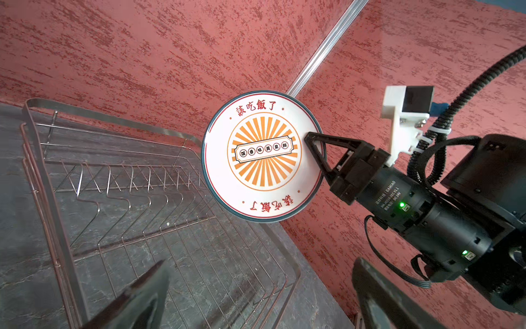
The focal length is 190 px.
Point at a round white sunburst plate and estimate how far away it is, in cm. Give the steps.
Position in the image: (262, 172)
Edges: (261, 91), (261, 222)
Apparent span = 222 - 91 = 131 px
Real span ~ 18.0 cm
Distance from the camera = focal length * real span / apparent span = 190 * 18.0 / 131 = 26.1 cm
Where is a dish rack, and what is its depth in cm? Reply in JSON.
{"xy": [128, 209], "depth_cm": 33.9}
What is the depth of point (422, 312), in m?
0.061
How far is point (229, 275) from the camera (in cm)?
38.9
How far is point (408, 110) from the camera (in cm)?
20.5
